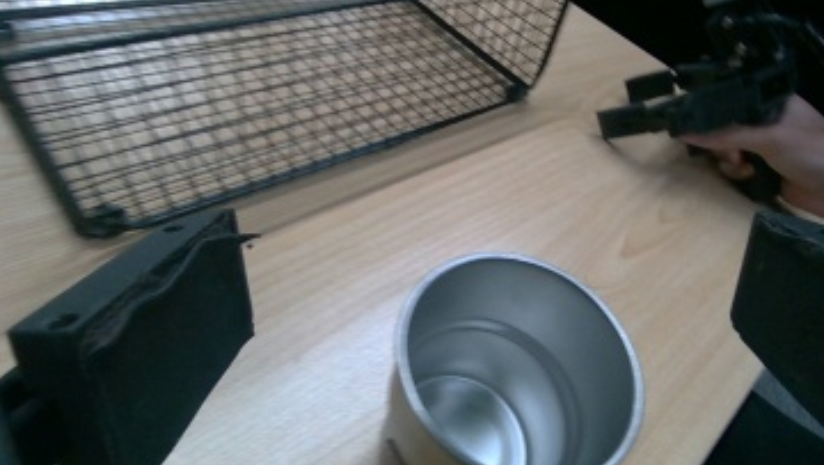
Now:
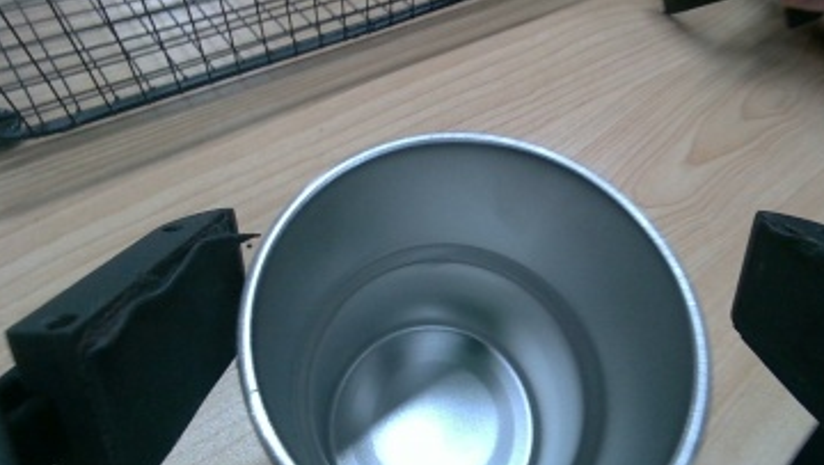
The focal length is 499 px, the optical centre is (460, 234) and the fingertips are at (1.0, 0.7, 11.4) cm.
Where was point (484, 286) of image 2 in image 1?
[495, 347]
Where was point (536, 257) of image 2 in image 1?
[535, 328]
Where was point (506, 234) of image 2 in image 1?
[516, 312]
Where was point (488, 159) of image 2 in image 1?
[513, 267]
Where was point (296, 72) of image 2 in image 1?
[332, 178]
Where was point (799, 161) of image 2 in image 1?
[699, 255]
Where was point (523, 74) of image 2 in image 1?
[501, 184]
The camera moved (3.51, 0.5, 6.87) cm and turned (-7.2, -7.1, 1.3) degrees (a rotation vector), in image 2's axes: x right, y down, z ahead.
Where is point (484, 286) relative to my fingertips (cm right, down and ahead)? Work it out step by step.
Match in image 1: (495, 347)
Lens distortion: small
Without the rotation = (495, 347) rotated by (7.2, 7.1, -1.3) degrees = (559, 282)
Shift in x = 559 − 484 = 75 px
Pixels from centre = 559 − 460 = 99 px
Depth = (focal length × move right − pixels from centre × move ahead) ÷ shift = (499 × 3.51 − 99 × 6.87) ÷ 75 = (1751.49 − 680.13) ÷ 75 = 1071.36 ÷ 75 = 14.3 cm
Right of the camera = (x − centre x) × depth ÷ focal length = (484 − 460) × 14.3 ÷ 499 = 0.7 cm
Down from the camera = (y − centre y) × depth ÷ focal length = (286 − 234) × 14.3 ÷ 499 = 1.5 cm
From the fingertips = (right, down, depth) − fingertips = (0.7, 1.5, 14.3) − (1.0, 0.7, 11.4) = (-0.3, 0.8, 2.9) cm
Is that point where the fingertips would close? no
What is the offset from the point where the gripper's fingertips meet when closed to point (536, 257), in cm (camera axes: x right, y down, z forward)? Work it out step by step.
Match in image 1: (535, 328)
Lens distortion: small
Without the rotation = (535, 328) rotated by (7.2, 7.1, -1.3) degrees = (600, 263)
Shift in x = 600 − 536 = 64 px
Pixels from centre = 600 − 460 = 140 px
Depth = (focal length × move right − pixels from centre × move ahead) ÷ shift = (499 × 3.51 − 140 × 6.87) ÷ 64 = (1751.49 − 961.8) ÷ 64 = 789.69 ÷ 64 = 12.3 cm
Right of the camera = (x − centre x) × depth ÷ focal length = (536 − 460) × 12.3 ÷ 499 = 1.9 cm
Down from the camera = (y − centre y) × depth ÷ focal length = (257 − 234) × 12.3 ÷ 499 = 0.6 cm
From the fingertips = (right, down, depth) − fingertips = (1.9, 0.6, 12.3) − (1.0, 0.7, 11.4) = (0.9, -0.1, 0.9) cm
Is that point where the fingertips would close? maybe
